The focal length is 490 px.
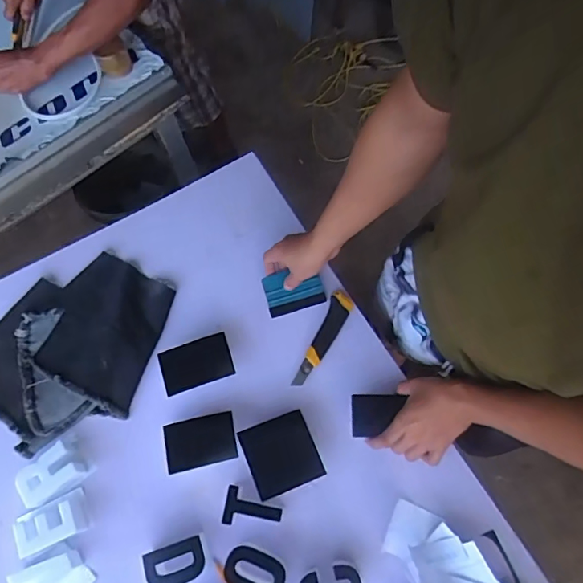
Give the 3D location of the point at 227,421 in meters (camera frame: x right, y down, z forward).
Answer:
(-0.097, 0.197, 0.745)

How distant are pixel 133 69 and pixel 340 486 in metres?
0.871

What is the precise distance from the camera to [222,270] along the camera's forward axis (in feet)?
2.771

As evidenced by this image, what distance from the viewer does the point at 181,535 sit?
0.718 m

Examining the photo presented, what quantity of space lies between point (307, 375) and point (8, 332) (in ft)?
1.660

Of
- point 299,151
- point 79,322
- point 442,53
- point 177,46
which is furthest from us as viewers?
point 299,151

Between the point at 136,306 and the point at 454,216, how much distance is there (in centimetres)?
58.5

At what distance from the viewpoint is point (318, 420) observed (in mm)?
760

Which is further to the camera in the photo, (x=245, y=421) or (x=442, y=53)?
(x=245, y=421)

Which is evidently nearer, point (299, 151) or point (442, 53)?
point (442, 53)

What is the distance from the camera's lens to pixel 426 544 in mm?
691

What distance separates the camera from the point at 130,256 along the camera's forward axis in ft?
2.838

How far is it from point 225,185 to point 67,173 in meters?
0.322

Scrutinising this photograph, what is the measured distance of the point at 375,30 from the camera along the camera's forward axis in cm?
194.4

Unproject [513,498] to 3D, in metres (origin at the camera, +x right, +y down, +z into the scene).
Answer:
(0.633, 0.589, 1.398)

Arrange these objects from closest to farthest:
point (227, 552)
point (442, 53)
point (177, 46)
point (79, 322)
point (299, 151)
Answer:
point (442, 53) < point (227, 552) < point (79, 322) < point (177, 46) < point (299, 151)

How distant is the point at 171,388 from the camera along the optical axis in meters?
0.747

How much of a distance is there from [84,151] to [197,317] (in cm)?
43.3

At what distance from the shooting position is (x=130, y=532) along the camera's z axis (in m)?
0.726

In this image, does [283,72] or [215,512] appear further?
[283,72]

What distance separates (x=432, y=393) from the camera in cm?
66.4

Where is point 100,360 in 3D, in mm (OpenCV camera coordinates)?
(-314, 113, 808)

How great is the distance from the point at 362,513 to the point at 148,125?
81.2 cm
